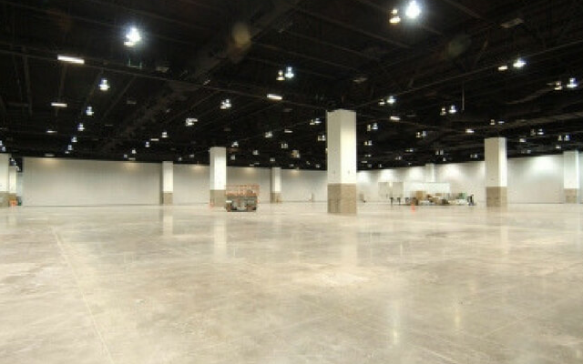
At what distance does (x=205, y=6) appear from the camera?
1295 cm

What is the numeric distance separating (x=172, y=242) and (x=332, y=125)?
655 inches

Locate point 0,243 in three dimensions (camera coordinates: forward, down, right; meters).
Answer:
(11.97, 2.01, -9.53)

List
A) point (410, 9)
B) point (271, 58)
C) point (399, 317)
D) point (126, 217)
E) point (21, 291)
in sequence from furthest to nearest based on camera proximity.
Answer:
point (126, 217) > point (271, 58) > point (410, 9) > point (21, 291) > point (399, 317)

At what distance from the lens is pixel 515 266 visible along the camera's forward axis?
304 inches

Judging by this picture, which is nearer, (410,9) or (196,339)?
(196,339)

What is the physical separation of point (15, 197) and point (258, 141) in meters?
42.6

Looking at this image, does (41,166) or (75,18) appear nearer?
(75,18)

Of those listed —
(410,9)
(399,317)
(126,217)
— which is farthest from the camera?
(126,217)

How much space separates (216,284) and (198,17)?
11.2 m

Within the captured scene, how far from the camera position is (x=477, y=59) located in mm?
16394

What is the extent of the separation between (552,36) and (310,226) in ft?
41.3

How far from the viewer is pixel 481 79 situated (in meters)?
21.1

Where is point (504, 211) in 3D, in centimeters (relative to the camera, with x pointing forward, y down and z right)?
(2997, 242, 1736)

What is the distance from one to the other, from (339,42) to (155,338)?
1476 cm

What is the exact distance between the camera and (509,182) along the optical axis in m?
57.3

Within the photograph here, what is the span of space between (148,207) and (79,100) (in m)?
23.6

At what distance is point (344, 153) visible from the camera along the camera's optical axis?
25.8m

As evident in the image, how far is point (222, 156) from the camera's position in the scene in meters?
42.1

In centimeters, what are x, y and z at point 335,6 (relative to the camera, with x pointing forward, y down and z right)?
(1329, -634, 159)

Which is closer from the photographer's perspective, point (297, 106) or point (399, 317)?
point (399, 317)

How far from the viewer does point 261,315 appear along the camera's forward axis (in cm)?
466

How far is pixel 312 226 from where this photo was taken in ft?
58.2
